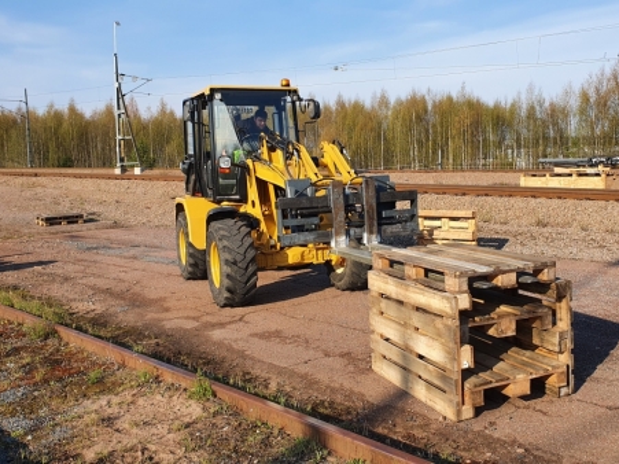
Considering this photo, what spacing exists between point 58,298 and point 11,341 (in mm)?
2713

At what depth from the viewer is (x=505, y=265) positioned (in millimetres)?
5202

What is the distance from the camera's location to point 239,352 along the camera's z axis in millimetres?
7240

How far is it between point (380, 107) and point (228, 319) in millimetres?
52228

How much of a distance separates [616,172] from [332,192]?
57.9ft

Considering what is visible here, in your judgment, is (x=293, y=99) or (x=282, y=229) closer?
(x=282, y=229)

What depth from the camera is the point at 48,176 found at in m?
41.3

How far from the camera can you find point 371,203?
8365 millimetres

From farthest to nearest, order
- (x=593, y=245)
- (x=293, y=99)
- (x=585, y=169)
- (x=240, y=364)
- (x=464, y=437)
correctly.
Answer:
1. (x=585, y=169)
2. (x=593, y=245)
3. (x=293, y=99)
4. (x=240, y=364)
5. (x=464, y=437)

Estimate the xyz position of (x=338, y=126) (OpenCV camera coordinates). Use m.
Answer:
(2.56, -9.28, 60.20)

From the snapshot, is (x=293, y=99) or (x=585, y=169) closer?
(x=293, y=99)

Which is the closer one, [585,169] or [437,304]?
[437,304]

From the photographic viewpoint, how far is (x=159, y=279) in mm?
11808

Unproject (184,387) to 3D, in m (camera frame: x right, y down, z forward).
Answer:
(-1.06, 1.33, 5.87)

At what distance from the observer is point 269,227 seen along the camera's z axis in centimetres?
932

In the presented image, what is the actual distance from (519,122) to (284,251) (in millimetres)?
46412

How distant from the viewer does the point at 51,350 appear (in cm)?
742

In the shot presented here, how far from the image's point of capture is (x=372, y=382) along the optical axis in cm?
602

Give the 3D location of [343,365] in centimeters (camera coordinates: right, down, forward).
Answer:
(33, 129, 655)

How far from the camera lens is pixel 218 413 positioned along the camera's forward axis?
530 cm

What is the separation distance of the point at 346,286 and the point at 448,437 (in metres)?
5.12

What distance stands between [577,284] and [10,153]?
8183cm

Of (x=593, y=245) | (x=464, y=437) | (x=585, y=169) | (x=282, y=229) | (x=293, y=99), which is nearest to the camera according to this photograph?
(x=464, y=437)
